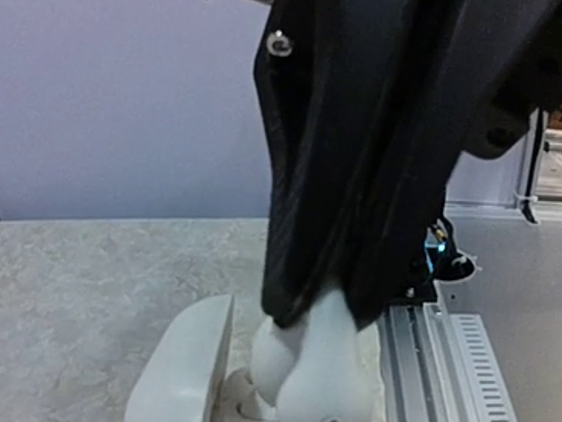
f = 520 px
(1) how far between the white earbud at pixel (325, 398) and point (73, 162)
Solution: About 93.2 centimetres.
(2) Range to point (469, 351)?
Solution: About 52.7 centimetres.
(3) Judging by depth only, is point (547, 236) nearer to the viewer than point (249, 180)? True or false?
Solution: True.
